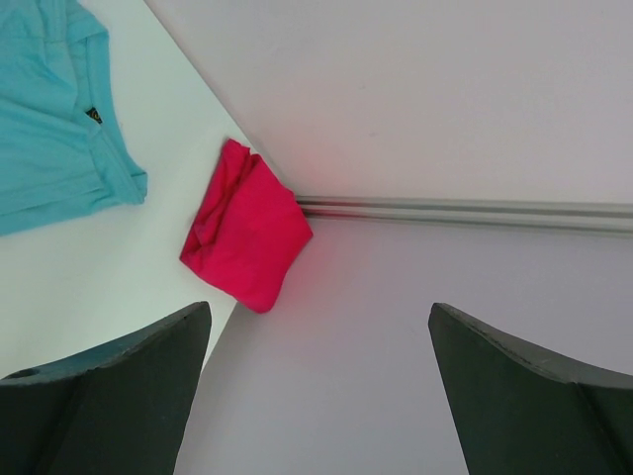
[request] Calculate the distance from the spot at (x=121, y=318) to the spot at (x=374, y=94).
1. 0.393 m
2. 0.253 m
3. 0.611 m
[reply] 1. 0.393 m
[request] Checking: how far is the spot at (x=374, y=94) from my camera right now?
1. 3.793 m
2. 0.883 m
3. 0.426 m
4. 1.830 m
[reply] 3. 0.426 m
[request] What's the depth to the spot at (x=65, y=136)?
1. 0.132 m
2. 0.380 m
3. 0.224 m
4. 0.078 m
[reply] 2. 0.380 m
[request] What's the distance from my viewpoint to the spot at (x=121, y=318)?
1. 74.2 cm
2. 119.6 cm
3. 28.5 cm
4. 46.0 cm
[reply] 4. 46.0 cm
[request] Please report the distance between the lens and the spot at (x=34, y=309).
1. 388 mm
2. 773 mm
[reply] 1. 388 mm
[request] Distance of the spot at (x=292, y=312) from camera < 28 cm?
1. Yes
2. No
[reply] 2. No
